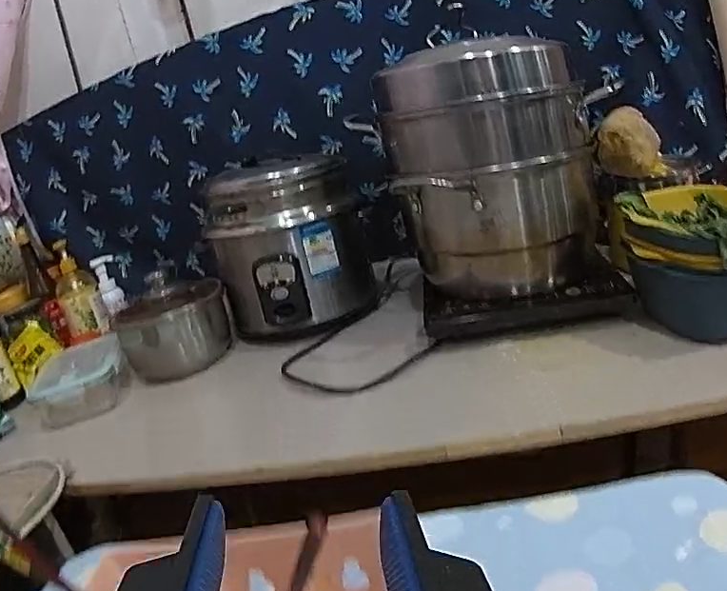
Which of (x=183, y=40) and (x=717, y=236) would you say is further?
(x=183, y=40)

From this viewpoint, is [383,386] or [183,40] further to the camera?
[183,40]

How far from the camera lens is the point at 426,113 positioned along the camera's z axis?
2.242ft

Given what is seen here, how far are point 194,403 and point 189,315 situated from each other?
0.144 metres

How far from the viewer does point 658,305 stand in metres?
0.659

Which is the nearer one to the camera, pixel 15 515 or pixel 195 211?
pixel 15 515

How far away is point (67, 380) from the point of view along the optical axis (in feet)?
2.534

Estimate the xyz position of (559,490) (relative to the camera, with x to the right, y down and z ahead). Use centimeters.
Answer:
(23.9, 22.5, 64.9)

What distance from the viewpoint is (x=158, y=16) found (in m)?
1.093

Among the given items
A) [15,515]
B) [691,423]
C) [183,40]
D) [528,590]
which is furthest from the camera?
[183,40]

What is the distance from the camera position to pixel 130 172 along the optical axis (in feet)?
3.664

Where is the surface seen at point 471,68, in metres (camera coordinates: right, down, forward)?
(0.128, -0.263, 0.640)

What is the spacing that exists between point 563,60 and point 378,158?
45.6 centimetres

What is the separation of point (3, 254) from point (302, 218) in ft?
2.318

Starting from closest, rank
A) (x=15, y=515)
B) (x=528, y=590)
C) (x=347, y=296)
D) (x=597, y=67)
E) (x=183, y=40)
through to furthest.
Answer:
(x=528, y=590), (x=15, y=515), (x=347, y=296), (x=597, y=67), (x=183, y=40)

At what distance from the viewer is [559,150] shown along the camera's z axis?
0.678 m

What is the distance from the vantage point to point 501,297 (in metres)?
0.747

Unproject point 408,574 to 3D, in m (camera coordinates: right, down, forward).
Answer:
(0.008, 0.046, 0.090)

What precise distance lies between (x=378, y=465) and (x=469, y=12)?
0.791m

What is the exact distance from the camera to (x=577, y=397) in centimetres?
58.1

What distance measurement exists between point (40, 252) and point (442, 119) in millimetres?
846

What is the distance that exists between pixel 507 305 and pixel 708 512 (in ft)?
1.246

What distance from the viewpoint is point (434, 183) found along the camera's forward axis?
0.703m
